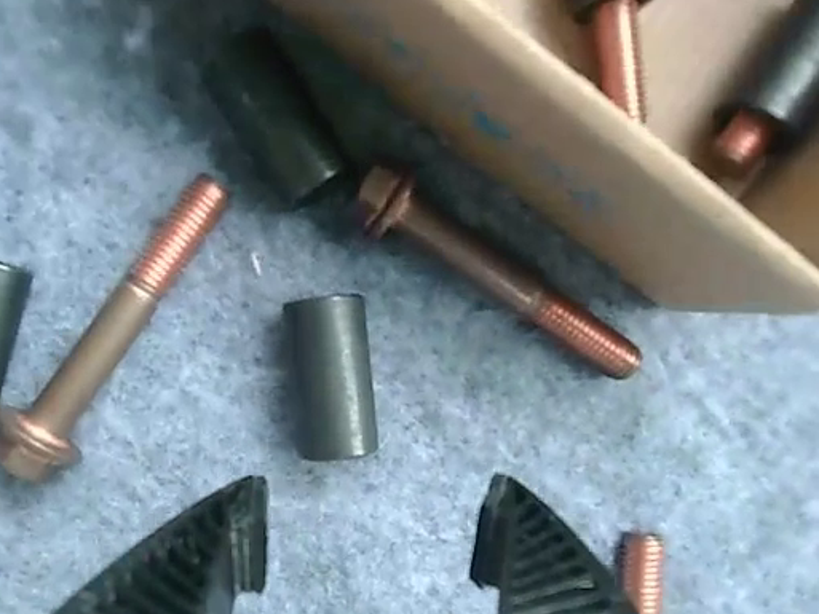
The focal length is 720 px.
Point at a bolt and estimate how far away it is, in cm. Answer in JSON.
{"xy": [32, 447], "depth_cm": 14.7}
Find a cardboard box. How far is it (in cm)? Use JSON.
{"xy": [476, 53], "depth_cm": 11.6}
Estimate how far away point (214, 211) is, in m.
0.156
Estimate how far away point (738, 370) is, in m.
0.169
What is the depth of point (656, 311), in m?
0.168
